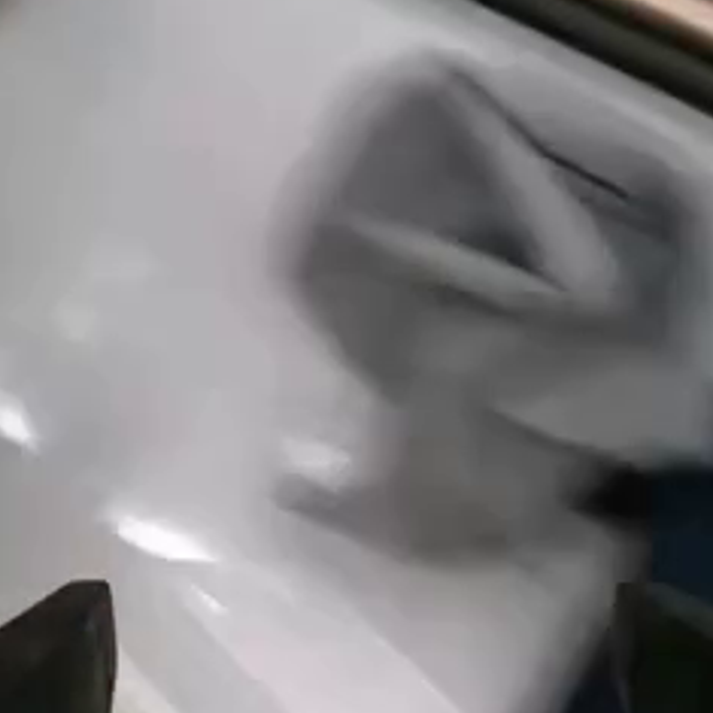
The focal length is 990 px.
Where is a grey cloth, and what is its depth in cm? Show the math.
Position in the image: (502, 262)
Opposite edges: (512, 101), (512, 541)
Size in the image = 541 - 101 = 440 px
Physical size ≈ 14.3 cm
Depth = focal length × physical size / size in the image = 990 × 14.3 / 440 = 32.2 cm
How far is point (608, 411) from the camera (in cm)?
28.7
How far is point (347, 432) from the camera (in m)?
0.37
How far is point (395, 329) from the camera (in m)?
0.38
